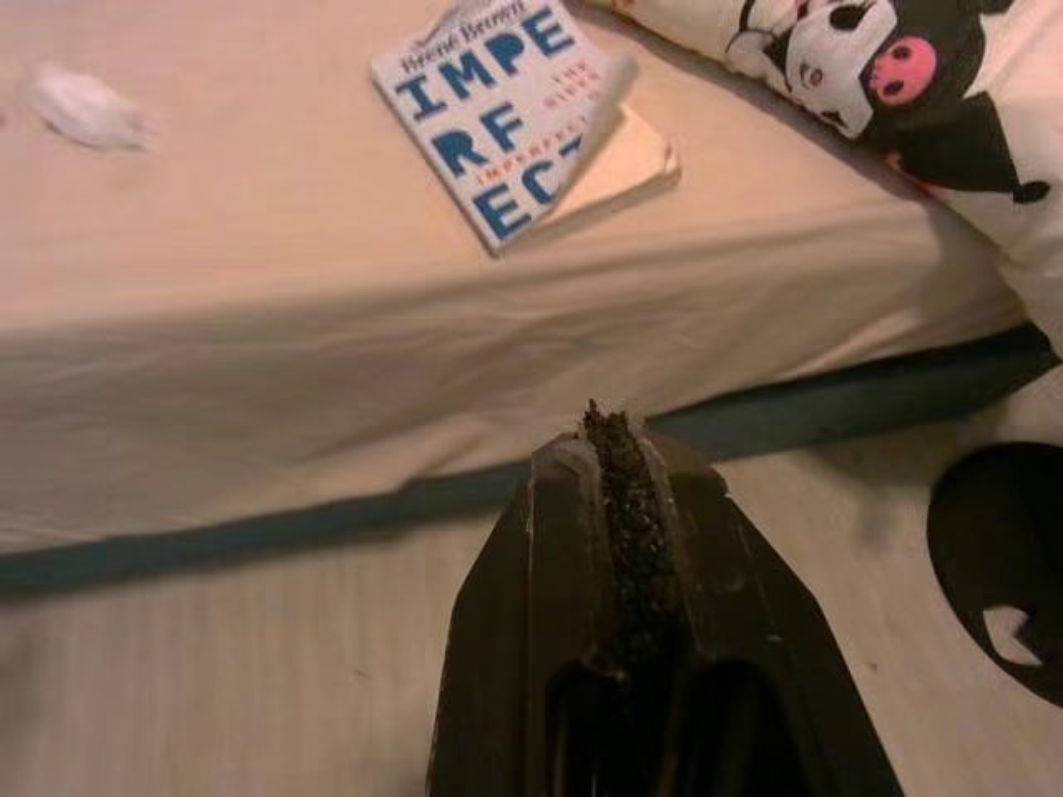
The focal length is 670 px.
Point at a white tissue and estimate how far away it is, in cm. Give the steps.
Position in the image: (75, 103)
Opposite edges: (31, 82), (147, 140)
Span in the image = √((147 − 31)² + (140 − 82)²) = 130 px
Actual span ≈ 7.6 cm
Depth = focal length × actual span / span in the image = 670 × 7.6 / 130 = 39.2 cm
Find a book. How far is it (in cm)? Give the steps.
Position in the image: (507, 98)
Opposite edges: (440, 177), (620, 57)
Span in the image = √((620 − 440)² + (177 − 57)²) = 216 px
Actual span ≈ 12.6 cm
Depth = focal length × actual span / span in the image = 670 × 12.6 / 216 = 39.1 cm
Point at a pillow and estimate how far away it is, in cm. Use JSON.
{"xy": [947, 87], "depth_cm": 40.2}
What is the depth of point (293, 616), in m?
0.712
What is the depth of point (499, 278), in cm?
40.0
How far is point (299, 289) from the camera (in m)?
0.376
